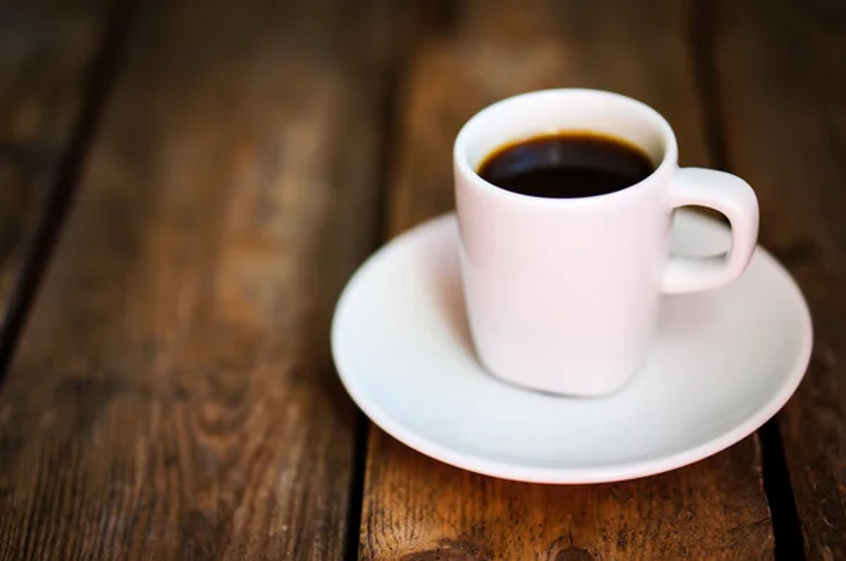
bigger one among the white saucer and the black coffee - The white saucer.
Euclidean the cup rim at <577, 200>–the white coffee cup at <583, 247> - 0.013 m.
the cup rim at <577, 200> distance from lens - 0.351 m.
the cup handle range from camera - 0.360 m.
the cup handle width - 0.022 m.
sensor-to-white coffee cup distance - 0.357 m.
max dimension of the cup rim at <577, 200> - 0.056 m.
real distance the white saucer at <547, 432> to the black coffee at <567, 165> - 0.071 m.
